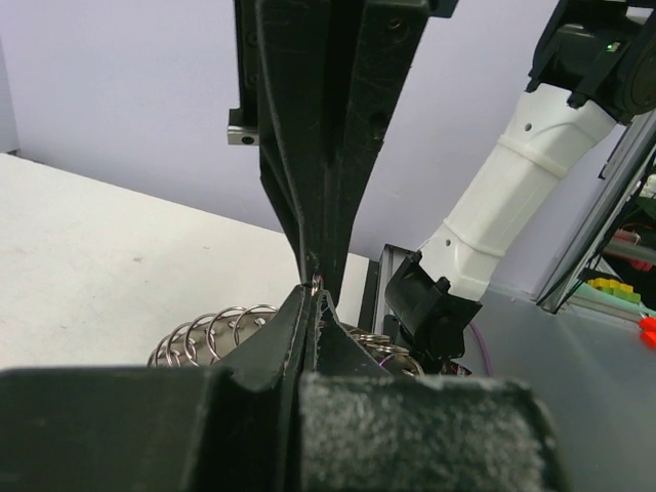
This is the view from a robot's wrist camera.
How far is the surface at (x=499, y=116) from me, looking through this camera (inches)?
Approximately 23.8 inches.
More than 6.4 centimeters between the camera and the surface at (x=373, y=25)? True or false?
True.
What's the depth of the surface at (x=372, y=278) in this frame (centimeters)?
Approximately 65.3 centimeters.
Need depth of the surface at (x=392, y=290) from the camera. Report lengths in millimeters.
Approximately 432 millimeters.
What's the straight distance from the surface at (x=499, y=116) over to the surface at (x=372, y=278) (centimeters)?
Approximately 31.4 centimeters.
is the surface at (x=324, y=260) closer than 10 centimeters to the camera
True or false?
False.
